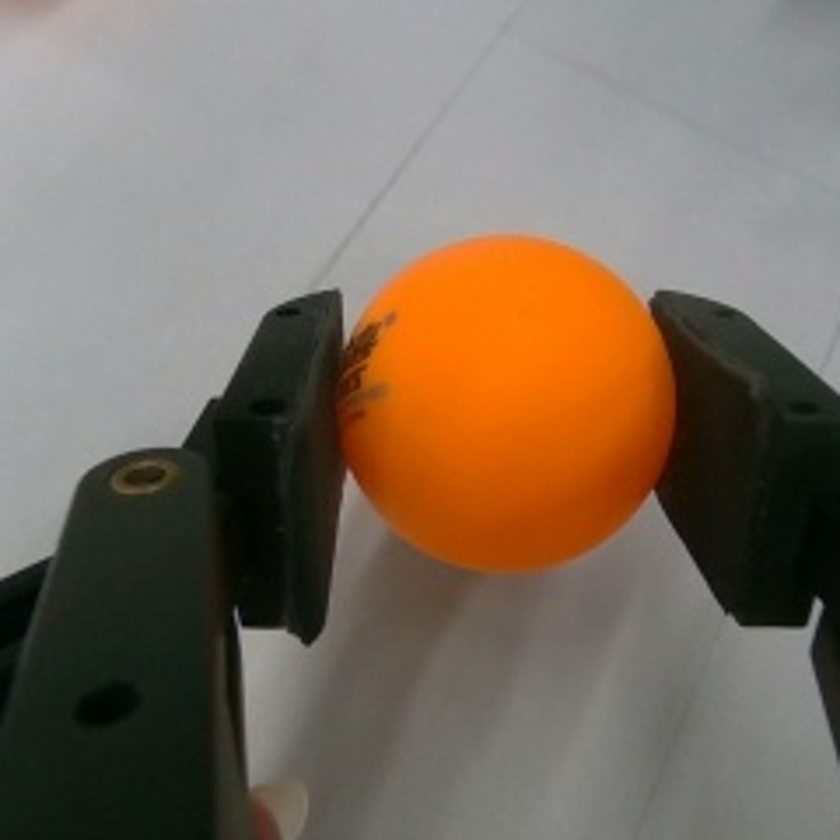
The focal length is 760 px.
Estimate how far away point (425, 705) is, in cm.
11.9
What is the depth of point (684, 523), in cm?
9.8
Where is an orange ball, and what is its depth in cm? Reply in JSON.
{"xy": [505, 379], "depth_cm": 7.1}
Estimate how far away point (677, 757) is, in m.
0.119
